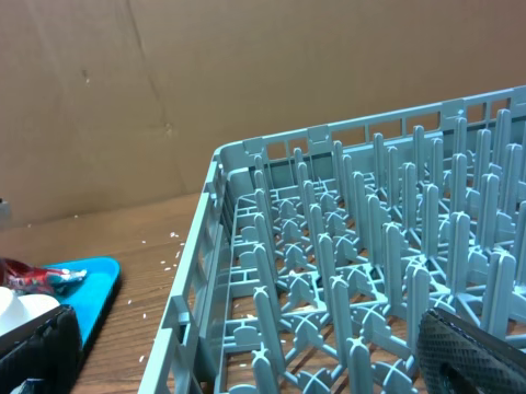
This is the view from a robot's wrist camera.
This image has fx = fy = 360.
Seen from the wrist camera, the red shiny snack wrapper is offset from the fingertips by 26.3 centimetres left.
Along the tool axis, the red shiny snack wrapper sits beyond the tool tip by 26.9 centimetres.
